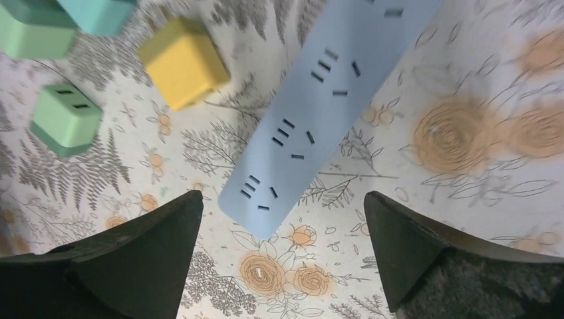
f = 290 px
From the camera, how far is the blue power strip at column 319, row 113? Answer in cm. 15.2
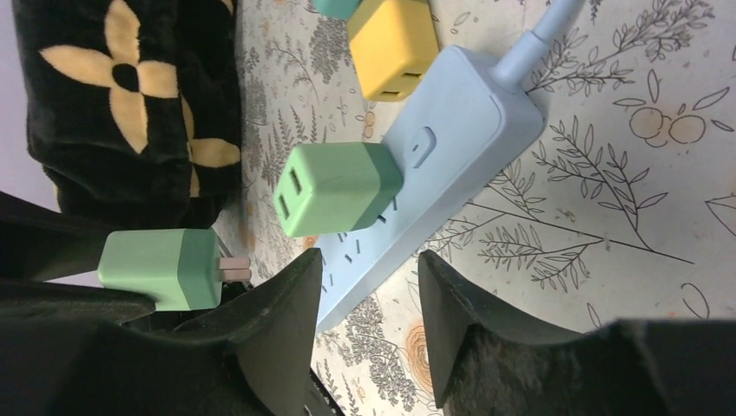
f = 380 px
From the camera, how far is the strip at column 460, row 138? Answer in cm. 13.9
